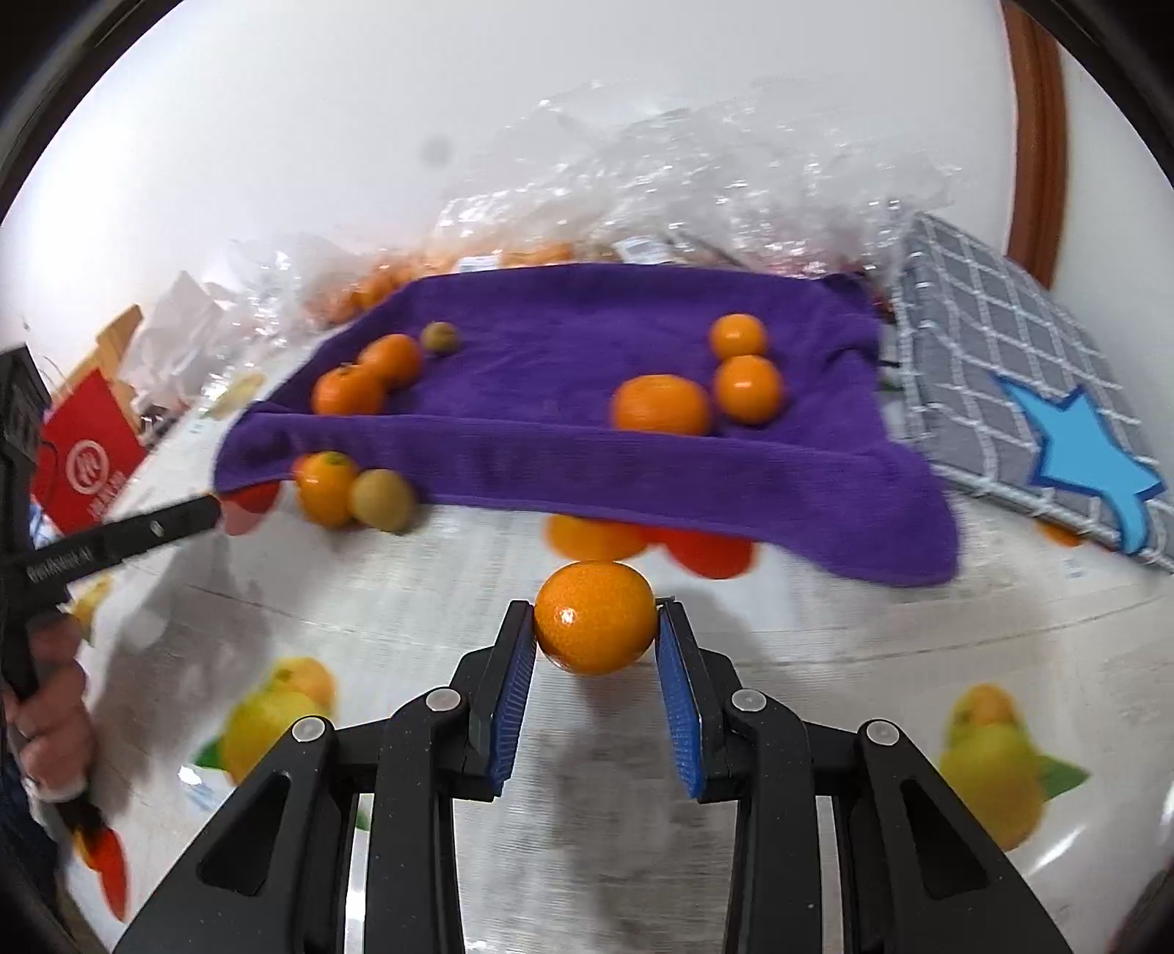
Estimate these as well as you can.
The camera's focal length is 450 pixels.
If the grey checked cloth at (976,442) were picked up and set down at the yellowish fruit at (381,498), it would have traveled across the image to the left.
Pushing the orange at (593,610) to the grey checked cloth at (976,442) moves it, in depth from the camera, farther
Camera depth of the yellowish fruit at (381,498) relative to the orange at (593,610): farther.
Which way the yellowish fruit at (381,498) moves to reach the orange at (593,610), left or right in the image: right.
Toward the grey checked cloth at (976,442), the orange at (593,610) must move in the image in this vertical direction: up.
